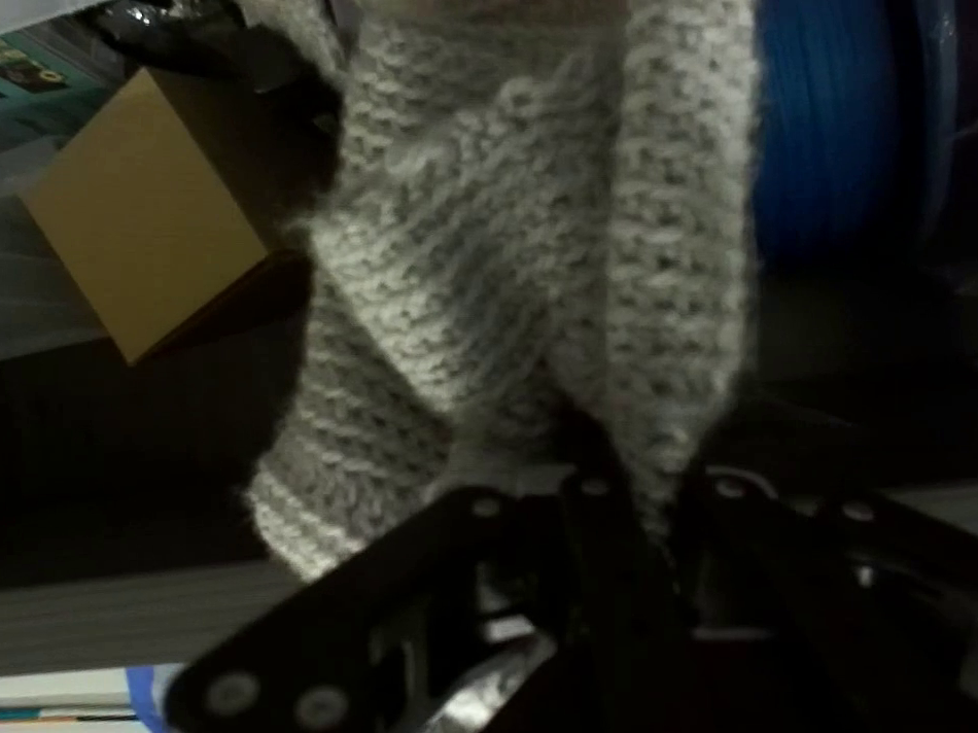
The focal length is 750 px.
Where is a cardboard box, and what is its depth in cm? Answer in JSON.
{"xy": [169, 199], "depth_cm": 34.1}
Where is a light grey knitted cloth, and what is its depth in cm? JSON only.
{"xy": [530, 228], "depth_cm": 14.5}
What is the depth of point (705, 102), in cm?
12.5
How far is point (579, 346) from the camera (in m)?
0.144
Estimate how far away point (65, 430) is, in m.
0.615
